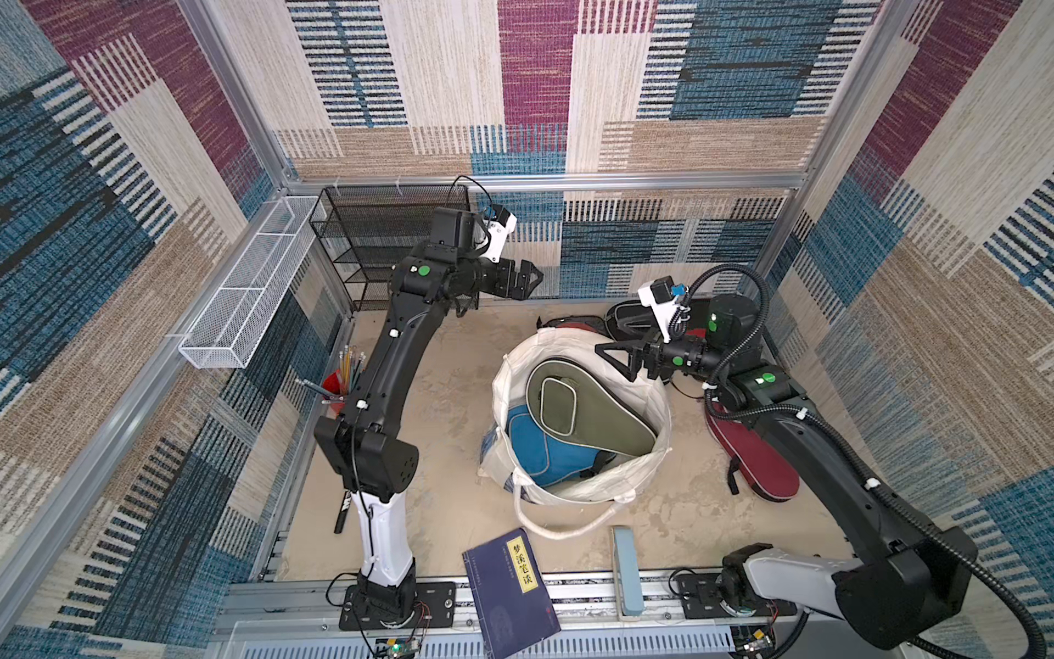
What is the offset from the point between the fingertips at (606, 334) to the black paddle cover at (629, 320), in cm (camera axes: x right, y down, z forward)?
4.2, -2.5, 1.8
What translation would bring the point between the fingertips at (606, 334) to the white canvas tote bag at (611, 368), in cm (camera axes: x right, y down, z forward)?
-0.1, 5.4, -4.9
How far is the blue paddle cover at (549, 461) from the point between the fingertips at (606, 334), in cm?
32.9
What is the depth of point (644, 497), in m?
0.87
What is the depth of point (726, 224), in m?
1.09
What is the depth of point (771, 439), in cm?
52.1
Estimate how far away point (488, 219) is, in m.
0.68
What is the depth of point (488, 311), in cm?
121.3
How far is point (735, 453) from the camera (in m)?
0.90
